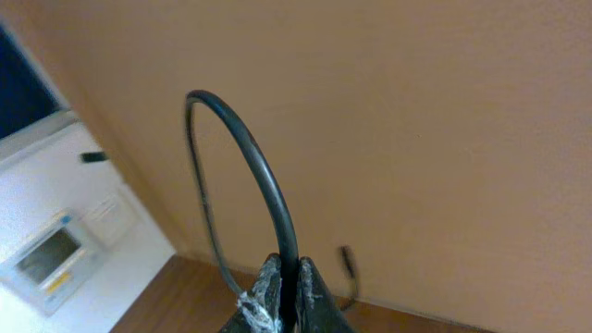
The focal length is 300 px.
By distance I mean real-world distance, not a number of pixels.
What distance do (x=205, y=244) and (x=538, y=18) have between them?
654 millimetres

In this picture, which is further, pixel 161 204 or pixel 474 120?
pixel 161 204

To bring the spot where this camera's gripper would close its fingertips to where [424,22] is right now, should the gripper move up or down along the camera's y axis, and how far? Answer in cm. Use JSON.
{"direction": "up", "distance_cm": 15.4}

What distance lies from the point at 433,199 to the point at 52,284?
61.4 cm

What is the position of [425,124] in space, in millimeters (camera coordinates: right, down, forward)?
(133, -41, 302)

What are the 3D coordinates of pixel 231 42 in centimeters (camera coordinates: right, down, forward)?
(-7.0, -13.8, 33.6)

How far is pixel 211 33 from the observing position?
13.41 inches

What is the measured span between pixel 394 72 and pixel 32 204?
57.1cm

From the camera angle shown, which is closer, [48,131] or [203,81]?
[203,81]

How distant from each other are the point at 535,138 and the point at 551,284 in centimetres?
21.2

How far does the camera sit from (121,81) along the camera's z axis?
0.457 metres

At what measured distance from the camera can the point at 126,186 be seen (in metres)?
0.619

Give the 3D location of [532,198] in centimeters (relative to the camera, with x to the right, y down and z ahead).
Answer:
(24.3, 3.4, 30.3)

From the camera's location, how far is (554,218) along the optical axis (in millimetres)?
307

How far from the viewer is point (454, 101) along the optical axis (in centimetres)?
27.7

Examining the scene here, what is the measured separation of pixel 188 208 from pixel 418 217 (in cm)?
43.7

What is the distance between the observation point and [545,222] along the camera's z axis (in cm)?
31.3

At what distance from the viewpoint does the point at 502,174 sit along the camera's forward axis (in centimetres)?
30.0

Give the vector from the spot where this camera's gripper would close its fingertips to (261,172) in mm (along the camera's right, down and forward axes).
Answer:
(-9, -33, -7)

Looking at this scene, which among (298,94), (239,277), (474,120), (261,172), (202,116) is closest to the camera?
(261,172)

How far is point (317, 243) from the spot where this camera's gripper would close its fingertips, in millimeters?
415

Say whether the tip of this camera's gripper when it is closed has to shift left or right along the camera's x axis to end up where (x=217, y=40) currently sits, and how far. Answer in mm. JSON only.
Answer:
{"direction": "left", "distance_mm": 87}

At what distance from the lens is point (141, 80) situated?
43.7 centimetres

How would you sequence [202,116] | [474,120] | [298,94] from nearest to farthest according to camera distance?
[474,120]
[298,94]
[202,116]

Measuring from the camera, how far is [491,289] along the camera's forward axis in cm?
40.2

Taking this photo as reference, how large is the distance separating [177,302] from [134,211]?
0.213 meters

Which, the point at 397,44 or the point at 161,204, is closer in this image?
the point at 397,44
